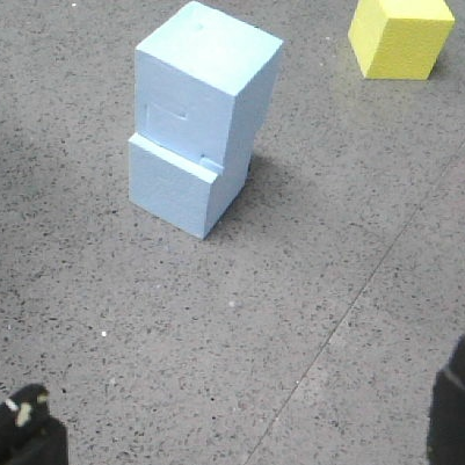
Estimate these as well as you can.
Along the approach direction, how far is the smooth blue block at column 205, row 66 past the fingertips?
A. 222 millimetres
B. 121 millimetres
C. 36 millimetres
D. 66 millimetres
A
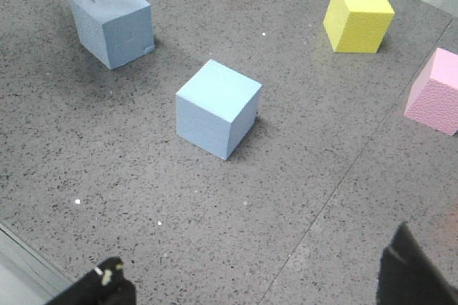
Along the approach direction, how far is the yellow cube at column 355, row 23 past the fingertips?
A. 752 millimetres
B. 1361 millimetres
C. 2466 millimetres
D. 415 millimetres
D
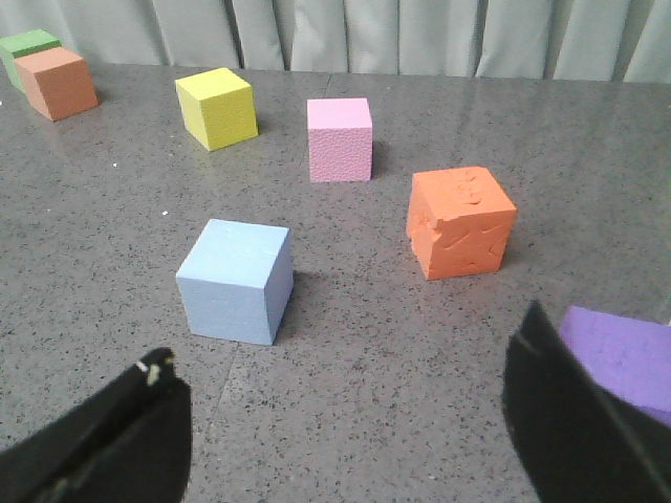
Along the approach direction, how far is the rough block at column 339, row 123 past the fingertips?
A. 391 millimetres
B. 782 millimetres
A
